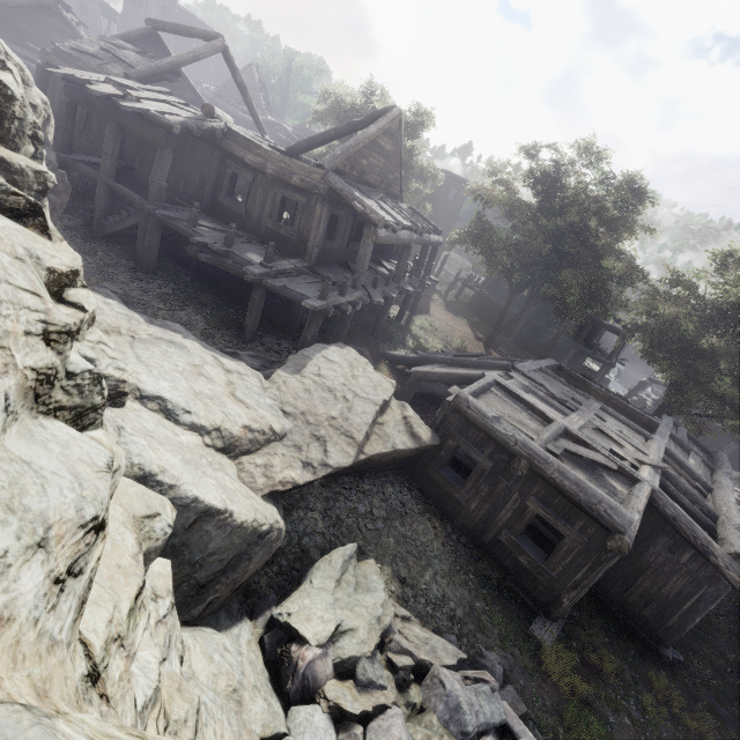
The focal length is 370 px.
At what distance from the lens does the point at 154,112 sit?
37.7 feet

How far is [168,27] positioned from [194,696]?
25536 mm

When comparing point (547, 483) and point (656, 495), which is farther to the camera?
point (656, 495)

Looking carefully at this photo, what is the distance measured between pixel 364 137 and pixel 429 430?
10.9 m

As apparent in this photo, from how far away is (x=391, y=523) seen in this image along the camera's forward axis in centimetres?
877

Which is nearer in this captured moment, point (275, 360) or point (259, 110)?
point (275, 360)

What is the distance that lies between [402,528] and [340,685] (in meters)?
4.10

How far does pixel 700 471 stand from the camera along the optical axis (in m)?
12.5

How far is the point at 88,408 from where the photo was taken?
2967 mm

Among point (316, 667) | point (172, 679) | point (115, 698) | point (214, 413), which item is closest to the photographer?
point (115, 698)

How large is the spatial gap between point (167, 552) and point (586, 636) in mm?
9089

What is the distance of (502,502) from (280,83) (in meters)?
51.9

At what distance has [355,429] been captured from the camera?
7.94m

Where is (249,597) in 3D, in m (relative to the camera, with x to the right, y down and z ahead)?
(-1.94, 3.65, 5.94)

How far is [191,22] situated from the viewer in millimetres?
42344

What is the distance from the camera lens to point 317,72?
45.7 meters

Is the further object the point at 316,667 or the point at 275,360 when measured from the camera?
the point at 275,360

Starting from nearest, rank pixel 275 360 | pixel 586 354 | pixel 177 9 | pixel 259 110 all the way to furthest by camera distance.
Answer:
pixel 275 360
pixel 586 354
pixel 259 110
pixel 177 9

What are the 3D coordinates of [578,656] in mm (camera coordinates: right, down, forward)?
(4343, 5955, 7699)

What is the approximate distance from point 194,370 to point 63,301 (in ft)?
9.44

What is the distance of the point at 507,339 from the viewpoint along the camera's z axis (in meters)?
30.7

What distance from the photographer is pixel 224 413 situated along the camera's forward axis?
6434 millimetres

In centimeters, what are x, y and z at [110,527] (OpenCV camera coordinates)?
(-212, 129, 303)
